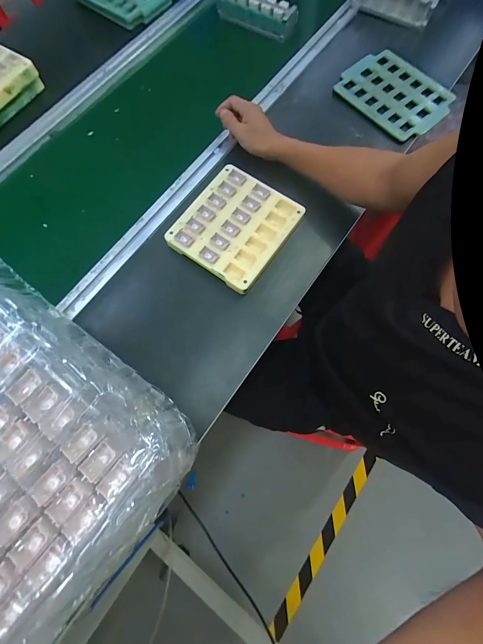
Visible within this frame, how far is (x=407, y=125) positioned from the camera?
60.3cm

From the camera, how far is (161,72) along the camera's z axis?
0.73 meters

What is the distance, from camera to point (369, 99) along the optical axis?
24.48 inches

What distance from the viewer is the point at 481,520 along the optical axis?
0.542 feet

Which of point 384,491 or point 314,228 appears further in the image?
point 384,491

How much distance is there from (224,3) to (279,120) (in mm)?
337

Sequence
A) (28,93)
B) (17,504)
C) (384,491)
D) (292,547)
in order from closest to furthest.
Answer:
(17,504) → (28,93) → (384,491) → (292,547)

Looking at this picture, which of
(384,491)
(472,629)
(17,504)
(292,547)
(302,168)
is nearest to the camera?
(472,629)

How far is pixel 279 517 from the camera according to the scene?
1.05 metres

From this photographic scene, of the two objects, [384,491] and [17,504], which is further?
[384,491]

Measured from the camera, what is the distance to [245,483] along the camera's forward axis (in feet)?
3.60

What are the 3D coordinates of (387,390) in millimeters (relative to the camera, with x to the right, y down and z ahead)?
(148, 69, 289)

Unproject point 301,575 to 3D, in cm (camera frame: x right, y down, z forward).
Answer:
(22.1, 93.0, 104.3)

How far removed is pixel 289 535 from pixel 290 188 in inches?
44.77

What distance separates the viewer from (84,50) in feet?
2.53

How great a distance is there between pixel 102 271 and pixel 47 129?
0.38 metres

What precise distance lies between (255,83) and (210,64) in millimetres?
198

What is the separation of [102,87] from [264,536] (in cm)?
141.1

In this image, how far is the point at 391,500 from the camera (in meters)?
0.80

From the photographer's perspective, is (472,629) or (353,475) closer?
(472,629)

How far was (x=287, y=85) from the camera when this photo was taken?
2.093 feet

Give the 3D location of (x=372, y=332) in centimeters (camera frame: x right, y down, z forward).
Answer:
(15.9, 1.3, 34.5)

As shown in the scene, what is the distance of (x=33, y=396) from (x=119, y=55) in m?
0.80
